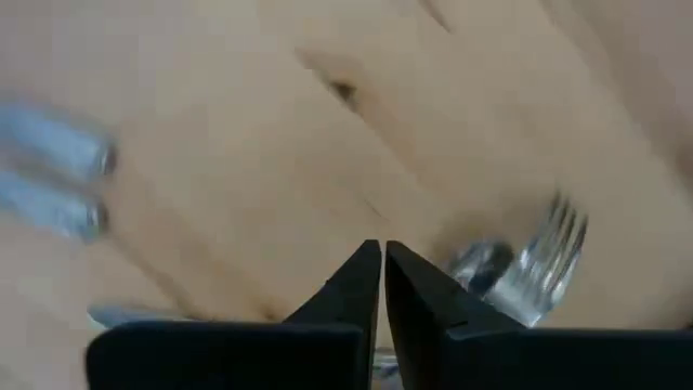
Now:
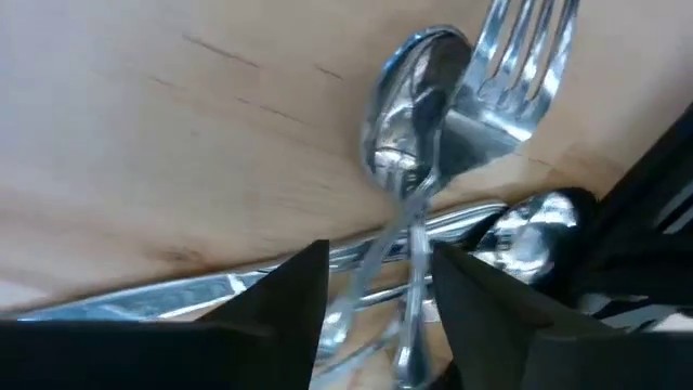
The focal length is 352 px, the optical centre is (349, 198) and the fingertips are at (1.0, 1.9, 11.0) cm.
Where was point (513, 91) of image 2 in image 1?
[534, 290]
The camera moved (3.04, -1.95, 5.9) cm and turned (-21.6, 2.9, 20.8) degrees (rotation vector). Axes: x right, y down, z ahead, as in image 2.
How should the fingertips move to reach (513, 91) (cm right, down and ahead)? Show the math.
Match in image 1: (534, 290)
Lens distortion: small
Corrected for the turn = (534, 290) rotated by (21.6, -2.9, -20.8) degrees = (510, 90)
Parallax in x = 510 - 513 = -3 px, too small to triangulate
Depth by eye: about 10.5 cm
Right of the camera = (x - centre x) * depth / focal length = (513 - 349) * 10.5 / 352 = 4.9 cm
Down from the camera = (y - centre y) * depth / focal length = (91 - 198) * 10.5 / 352 = -3.2 cm
From the fingertips = (right, down, depth) - fingertips = (4.9, -3.2, 10.5) - (1.0, 1.9, 11.0) = (3.9, -5.1, -0.5) cm
Between the fingers? no
